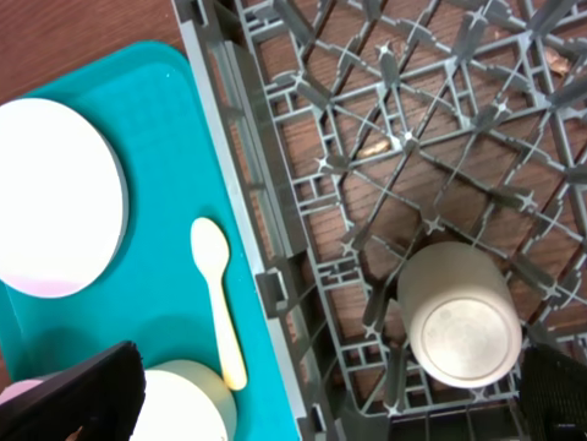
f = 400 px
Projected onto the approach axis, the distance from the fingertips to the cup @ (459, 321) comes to 91 millimetres.
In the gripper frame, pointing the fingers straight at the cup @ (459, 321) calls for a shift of 65 millimetres right and 60 millimetres down.
